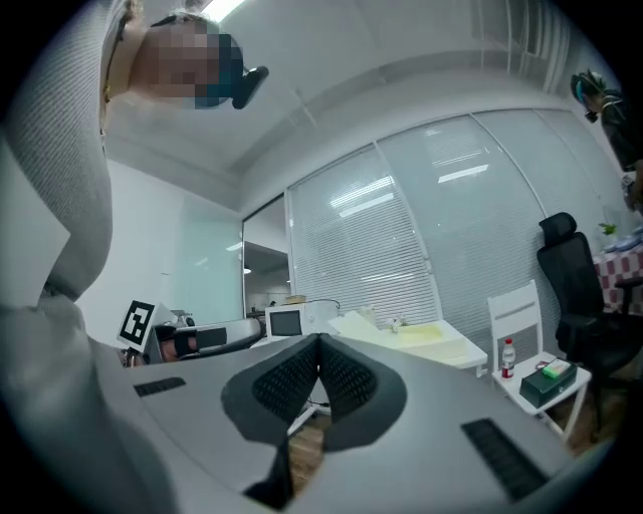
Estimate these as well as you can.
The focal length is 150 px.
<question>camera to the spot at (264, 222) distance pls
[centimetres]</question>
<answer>207.5 centimetres.</answer>
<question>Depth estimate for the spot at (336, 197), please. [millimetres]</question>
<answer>1372 millimetres.</answer>
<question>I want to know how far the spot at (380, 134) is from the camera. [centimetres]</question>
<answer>122.2 centimetres.</answer>
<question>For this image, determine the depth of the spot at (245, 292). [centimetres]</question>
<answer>185.1 centimetres.</answer>
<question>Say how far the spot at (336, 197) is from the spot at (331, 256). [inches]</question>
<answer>22.6 inches.</answer>
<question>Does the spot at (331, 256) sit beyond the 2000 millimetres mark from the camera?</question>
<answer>No.</answer>
